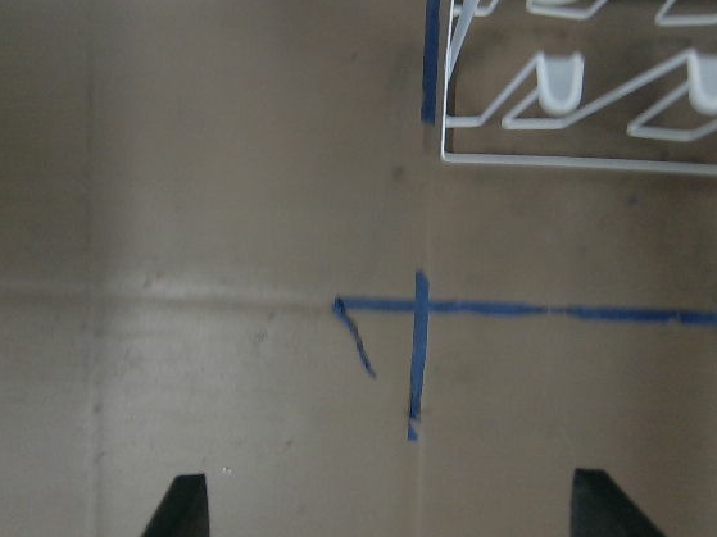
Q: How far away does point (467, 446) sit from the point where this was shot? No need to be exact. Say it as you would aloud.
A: forty-four centimetres
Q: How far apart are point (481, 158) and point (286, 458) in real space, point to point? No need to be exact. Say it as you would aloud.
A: twenty-six centimetres
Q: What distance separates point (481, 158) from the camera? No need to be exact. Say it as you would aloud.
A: forty-three centimetres
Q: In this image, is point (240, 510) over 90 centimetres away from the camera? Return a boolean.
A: false
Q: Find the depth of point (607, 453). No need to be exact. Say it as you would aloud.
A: forty-four centimetres
